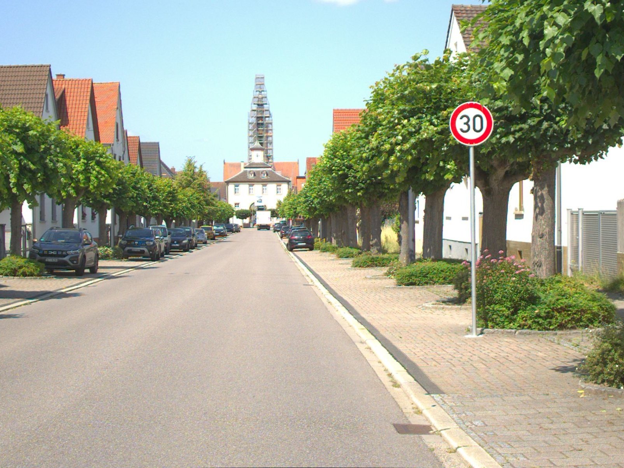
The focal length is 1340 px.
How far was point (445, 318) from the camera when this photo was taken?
23.5 meters

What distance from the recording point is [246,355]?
16.9 m

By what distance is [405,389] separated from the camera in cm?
1388

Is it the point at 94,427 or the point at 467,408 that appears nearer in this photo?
the point at 94,427

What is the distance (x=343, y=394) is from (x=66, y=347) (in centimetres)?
624

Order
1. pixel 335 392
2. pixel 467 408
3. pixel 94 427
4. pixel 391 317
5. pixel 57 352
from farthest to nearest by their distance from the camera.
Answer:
pixel 391 317 → pixel 57 352 → pixel 335 392 → pixel 467 408 → pixel 94 427

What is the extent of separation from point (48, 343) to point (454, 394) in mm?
7892

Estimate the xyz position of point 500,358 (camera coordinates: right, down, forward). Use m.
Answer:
(2.29, 1.51, 16.31)

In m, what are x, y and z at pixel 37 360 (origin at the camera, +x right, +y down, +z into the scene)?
(-3.38, 1.55, 16.44)

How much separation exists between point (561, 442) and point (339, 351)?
305 inches

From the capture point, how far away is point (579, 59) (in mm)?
11856

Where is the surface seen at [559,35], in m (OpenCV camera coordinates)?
(2.19, -1.75, 11.84)

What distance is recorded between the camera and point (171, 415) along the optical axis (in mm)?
11297

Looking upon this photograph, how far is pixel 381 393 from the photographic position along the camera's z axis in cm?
1349

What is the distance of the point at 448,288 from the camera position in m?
31.8

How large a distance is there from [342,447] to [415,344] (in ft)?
28.6

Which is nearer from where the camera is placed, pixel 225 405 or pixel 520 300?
pixel 225 405

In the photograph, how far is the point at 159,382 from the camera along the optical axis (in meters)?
13.8

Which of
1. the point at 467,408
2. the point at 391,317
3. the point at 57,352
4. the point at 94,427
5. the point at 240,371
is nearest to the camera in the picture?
the point at 94,427

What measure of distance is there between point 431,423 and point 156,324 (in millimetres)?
11724

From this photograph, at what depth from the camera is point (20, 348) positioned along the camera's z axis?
18386mm

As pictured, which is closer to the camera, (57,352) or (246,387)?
(246,387)

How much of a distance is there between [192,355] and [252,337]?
2979mm
